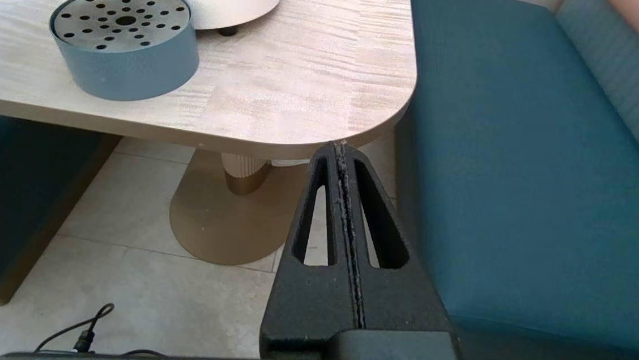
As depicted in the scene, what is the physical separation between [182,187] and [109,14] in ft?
2.754

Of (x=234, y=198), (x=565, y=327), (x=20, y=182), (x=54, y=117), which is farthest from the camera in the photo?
(x=234, y=198)

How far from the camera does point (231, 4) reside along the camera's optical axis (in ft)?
1.228

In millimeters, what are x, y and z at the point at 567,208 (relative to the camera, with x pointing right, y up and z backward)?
(448, -51, -675)

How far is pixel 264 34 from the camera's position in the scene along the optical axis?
0.411 meters

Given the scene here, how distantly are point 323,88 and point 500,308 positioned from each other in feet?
1.421

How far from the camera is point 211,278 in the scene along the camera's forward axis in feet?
3.119

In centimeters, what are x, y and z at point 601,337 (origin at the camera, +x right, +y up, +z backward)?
(41.3, -23.0, -55.3)

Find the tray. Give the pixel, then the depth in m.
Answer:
(123, 39), 0.301 m

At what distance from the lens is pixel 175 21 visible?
1.067ft

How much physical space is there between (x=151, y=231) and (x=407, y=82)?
2.930ft

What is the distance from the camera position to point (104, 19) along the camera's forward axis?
1.047 ft

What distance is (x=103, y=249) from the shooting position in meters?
0.969

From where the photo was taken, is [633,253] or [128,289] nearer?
[633,253]

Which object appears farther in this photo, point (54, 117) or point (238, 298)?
point (238, 298)

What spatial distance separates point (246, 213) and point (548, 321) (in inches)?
30.67

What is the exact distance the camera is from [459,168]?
28.06 inches

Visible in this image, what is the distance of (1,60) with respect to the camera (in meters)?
0.346
